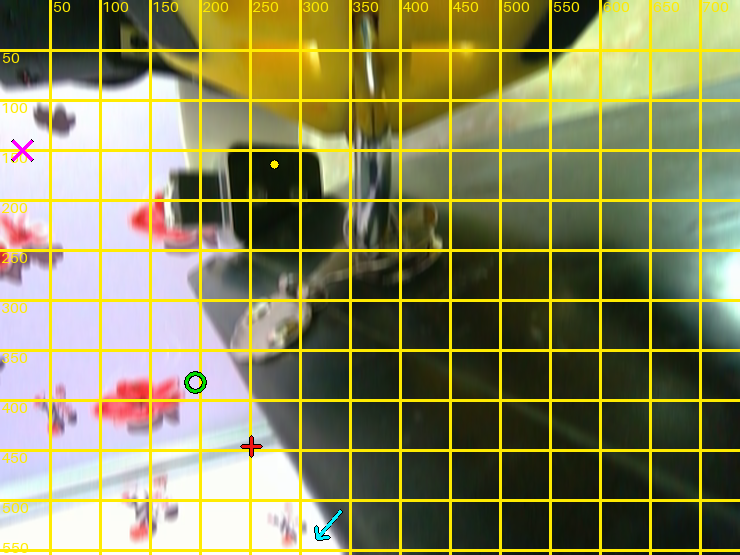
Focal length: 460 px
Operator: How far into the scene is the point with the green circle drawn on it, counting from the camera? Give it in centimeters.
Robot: 69.6 cm
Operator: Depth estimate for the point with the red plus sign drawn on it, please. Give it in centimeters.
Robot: 72.9 cm
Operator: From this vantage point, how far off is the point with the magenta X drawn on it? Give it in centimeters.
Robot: 54.2 cm
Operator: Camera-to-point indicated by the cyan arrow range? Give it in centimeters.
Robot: 56.7 cm
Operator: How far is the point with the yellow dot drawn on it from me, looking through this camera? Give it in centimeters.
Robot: 19.5 cm
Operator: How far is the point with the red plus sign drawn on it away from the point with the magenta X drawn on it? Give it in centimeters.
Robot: 51.8 cm
